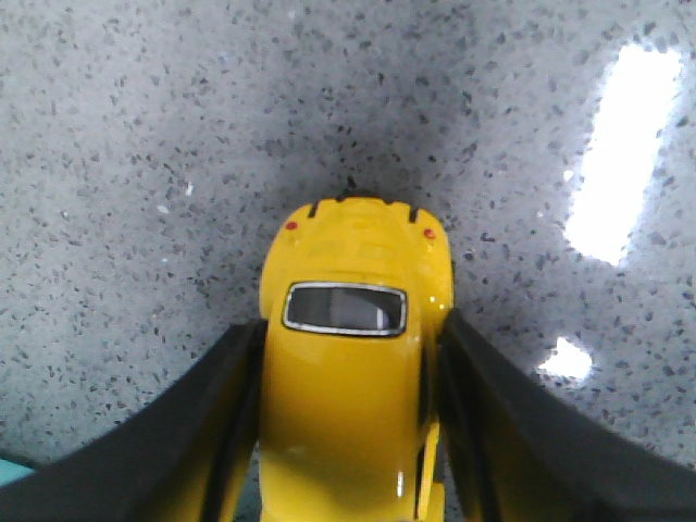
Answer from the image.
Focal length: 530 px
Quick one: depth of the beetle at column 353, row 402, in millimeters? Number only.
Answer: 103
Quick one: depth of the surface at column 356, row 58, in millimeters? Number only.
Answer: 133
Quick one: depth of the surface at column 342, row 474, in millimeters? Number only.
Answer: 103
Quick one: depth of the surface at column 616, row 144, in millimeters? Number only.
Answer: 122
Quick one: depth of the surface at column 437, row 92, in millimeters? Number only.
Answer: 130
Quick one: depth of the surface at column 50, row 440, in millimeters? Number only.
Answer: 184
